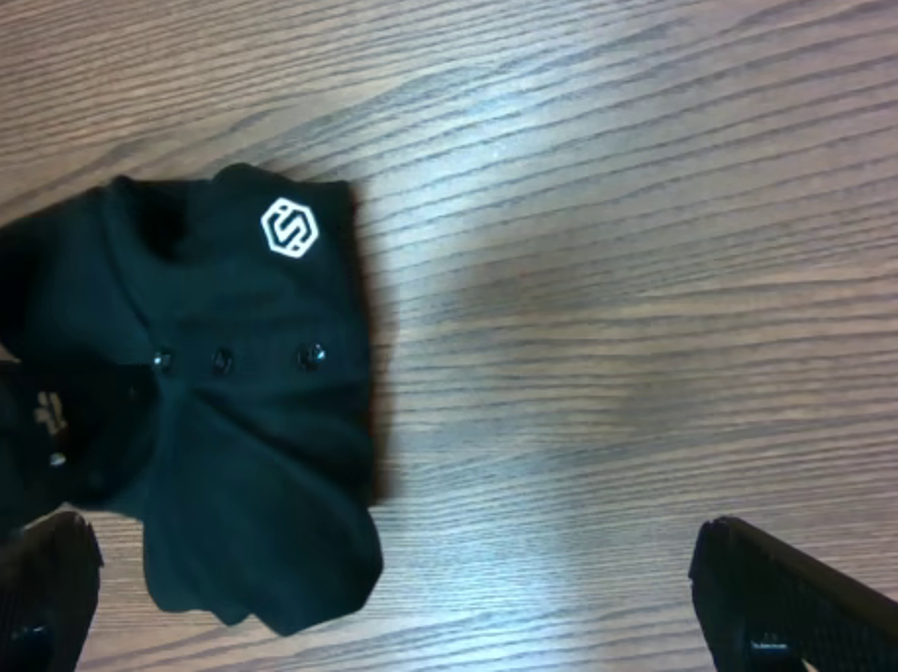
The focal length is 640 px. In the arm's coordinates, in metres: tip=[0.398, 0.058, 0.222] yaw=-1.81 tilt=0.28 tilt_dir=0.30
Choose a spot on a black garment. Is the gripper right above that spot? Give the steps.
Black garment: at (140, 277)
Spot straight below the gripper: (463, 301)
Gap right in the picture ≈ -0.155 m
Gap up in the picture ≈ 0.012 m
Picture right, in the arm's axes = (cos(yaw), sin(yaw)) = (cos(-1.81), sin(-1.81)) = (-0.237, -0.972)
Picture up, in the arm's axes = (-sin(yaw), cos(yaw)) = (0.972, -0.237)
Move = gap right · picture right + gap up · picture up = -0.155 · (-0.237, -0.972) + 0.012 · (0.972, -0.237) = (0.048, 0.148) m
Target = tip + move = (0.398, 0.058) + (0.048, 0.148) = (0.446, 0.206) m
Distance to move = √(0.048² + 0.148²) = 0.156 m
Lined up (within 0.02 m)? 0.156 ≥ 0.02, so no
